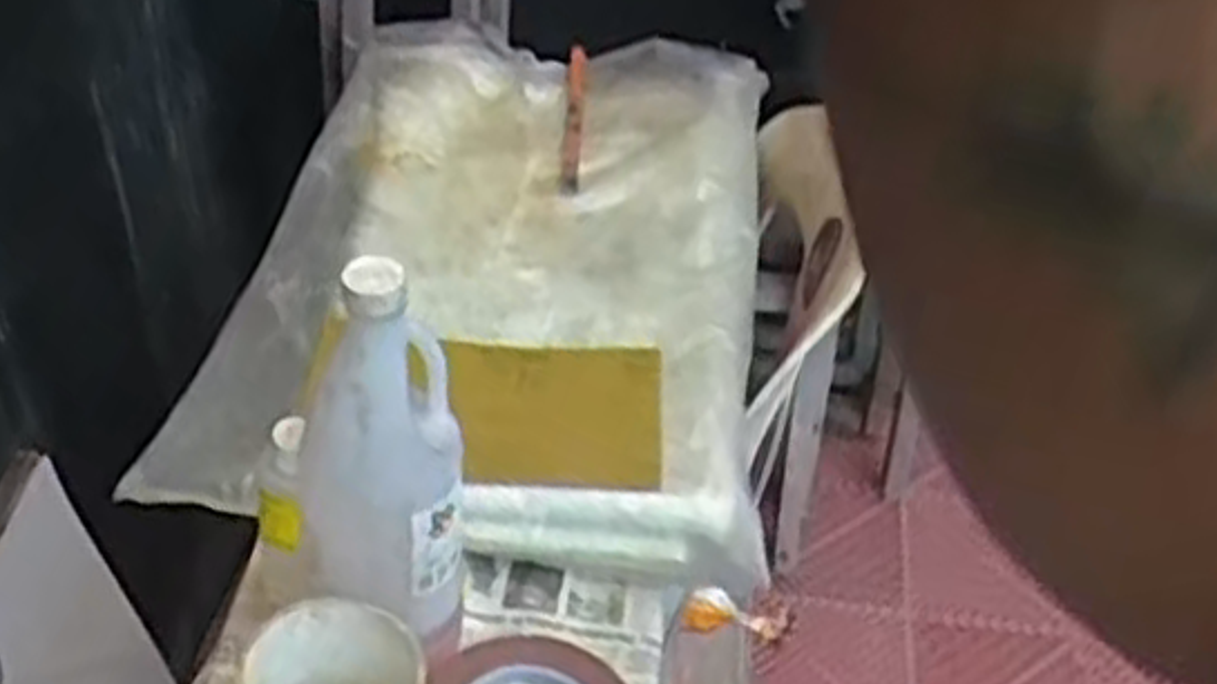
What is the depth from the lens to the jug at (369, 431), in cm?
74.4
